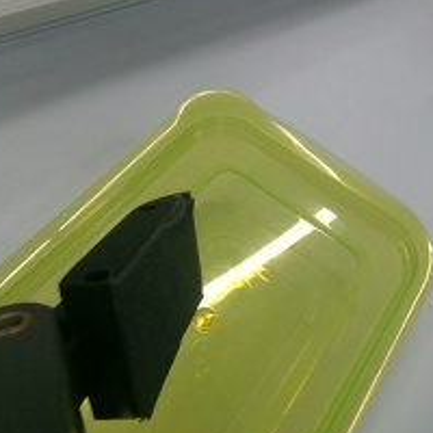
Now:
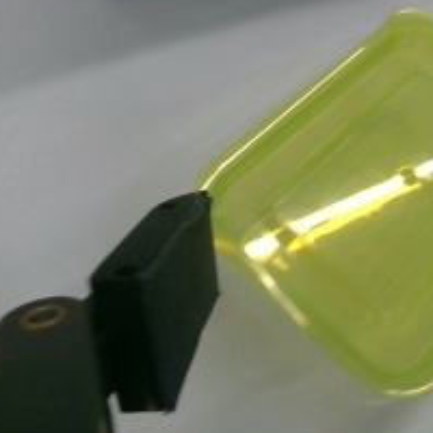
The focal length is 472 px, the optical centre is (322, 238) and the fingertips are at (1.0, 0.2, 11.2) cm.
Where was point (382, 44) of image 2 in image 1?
[177, 137]
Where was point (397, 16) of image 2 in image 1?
[194, 101]
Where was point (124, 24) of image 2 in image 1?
out of view
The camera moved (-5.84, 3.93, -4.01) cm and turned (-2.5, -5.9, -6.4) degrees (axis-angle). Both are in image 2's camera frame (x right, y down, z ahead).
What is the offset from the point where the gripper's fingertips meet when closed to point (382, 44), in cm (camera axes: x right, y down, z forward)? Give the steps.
In image 1: (177, 137)
Lens distortion: small
With the camera's turn undone = (177, 137) rotated by (2.5, 5.9, 6.4) degrees = (240, 105)
Parallax in x = 240 − 382 = -142 px
Pixels from centre = 240 − 322 = -82 px
Depth = (focal length × move right − pixels from centre × move ahead) / parallax = (472 × (-5.84) − (-82) × (-4.01)) / (-142) = (-2756.48 − 328.82) / (-142) = -3085.3 / (-142) = 21.7 cm
Right of the camera = (x − centre x) × depth / focal length = (382 − 322) × 21.7 / 472 = 2.8 cm
Down from the camera = (y − centre y) × depth / focal length = (44 − 238) × 21.7 / 472 = -8.9 cm
Offset = (right, down, depth) − fingertips = (2.8, -8.9, 21.7) − (1.0, 0.2, 11.2) = (1.8, -9.1, 10.5) cm
Is that point where the fingertips would close? no
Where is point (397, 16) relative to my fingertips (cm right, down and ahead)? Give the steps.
In image 1: (194, 101)
Lens distortion: small
With the camera's turn undone = (194, 101) rotated by (2.5, 5.9, 6.4) degrees = (260, 71)
Parallax in x = 260 − 397 = -137 px
Pixels from centre = 260 − 322 = -62 px
Depth = (focal length × move right − pixels from centre × move ahead) / parallax = (472 × (-5.84) − (-62) × (-4.01)) / (-137) = (-2756.48 − 248.62) / (-137) = -3005.1 / (-137) = 21.9 cm
Right of the camera = (x − centre x) × depth / focal length = (397 − 322) × 21.9 / 472 = 3.5 cm
Down from the camera = (y − centre y) × depth / focal length = (16 − 238) × 21.9 / 472 = -10.3 cm
Offset = (right, down, depth) − fingertips = (3.5, -10.3, 21.9) − (1.0, 0.2, 11.2) = (2.5, -10.5, 10.7) cm
Is that point where the fingertips would close? no
